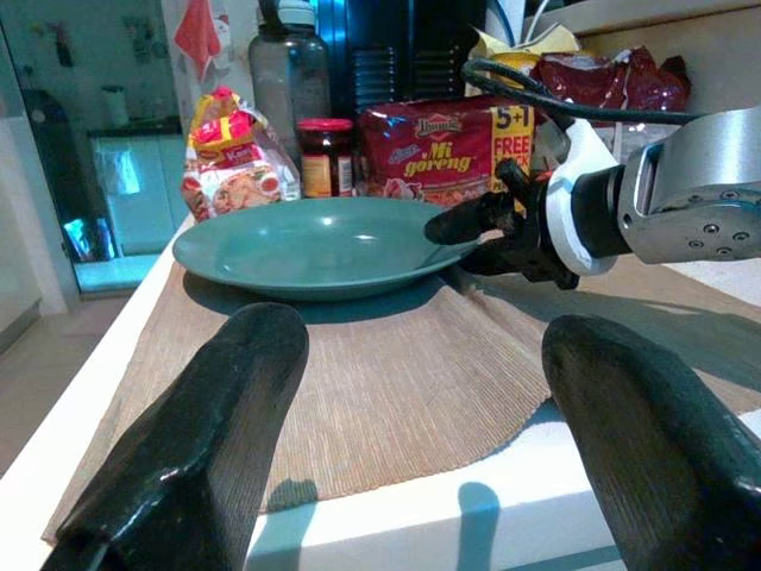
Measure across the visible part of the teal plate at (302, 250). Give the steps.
Physical span ≈ 20.6 cm
Opposite edges: (174, 254), (475, 245)
Span in the image = √((475 − 174)² + (254 − 245)²) = 301 px
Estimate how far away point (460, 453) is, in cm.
17.6
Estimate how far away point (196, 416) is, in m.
0.063
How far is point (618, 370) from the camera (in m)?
0.075
